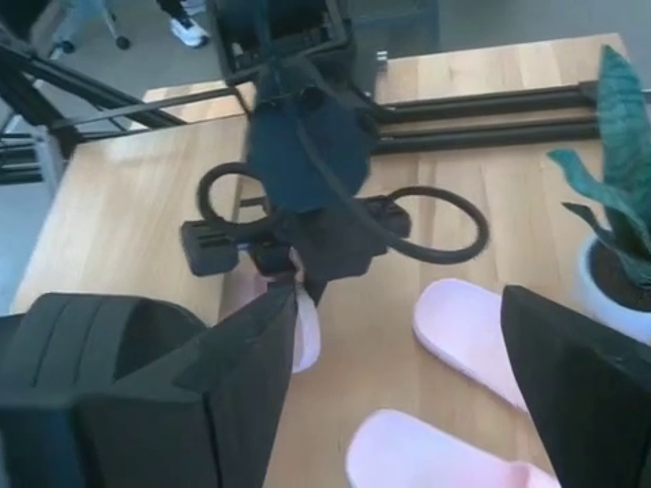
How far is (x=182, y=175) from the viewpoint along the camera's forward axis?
16.37 inches

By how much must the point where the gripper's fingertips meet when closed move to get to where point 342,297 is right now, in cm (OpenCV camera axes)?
(0.2, 4.1, 37.8)

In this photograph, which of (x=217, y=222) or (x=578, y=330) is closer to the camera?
(x=578, y=330)

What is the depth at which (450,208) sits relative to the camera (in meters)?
0.514

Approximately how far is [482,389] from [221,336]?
0.378 meters

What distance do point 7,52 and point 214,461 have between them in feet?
1.991

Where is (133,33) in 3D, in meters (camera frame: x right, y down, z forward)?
(-1.004, -1.108, 2.340)

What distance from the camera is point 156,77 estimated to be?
82.25 inches

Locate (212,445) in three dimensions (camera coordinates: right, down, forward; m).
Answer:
(-0.017, 0.030, 0.067)

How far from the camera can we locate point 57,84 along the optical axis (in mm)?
538

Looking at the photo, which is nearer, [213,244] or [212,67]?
[213,244]

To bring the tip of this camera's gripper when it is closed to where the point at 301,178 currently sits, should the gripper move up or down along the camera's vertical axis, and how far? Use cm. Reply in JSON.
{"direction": "up", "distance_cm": 5.4}

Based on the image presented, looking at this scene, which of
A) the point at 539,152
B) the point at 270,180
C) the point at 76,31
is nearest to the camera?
the point at 270,180

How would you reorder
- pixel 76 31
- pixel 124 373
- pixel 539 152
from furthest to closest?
pixel 76 31, pixel 539 152, pixel 124 373

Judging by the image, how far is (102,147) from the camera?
46.4cm

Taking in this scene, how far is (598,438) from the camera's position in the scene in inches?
2.61

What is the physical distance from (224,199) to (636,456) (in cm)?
36.4

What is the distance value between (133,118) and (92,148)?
138mm

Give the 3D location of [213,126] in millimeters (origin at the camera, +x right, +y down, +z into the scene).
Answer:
(-112, -118, 446)

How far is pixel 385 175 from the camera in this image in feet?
1.855

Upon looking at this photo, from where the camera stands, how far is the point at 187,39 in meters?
2.150

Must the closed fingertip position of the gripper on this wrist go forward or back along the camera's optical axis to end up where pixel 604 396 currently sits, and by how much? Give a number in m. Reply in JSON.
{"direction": "back", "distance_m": 0.044}

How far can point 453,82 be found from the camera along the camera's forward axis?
629 millimetres

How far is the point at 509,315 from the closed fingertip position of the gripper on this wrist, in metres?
0.027

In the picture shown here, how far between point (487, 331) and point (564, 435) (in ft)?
1.148

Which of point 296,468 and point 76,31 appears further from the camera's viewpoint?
point 76,31

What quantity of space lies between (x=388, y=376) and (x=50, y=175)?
52.7cm
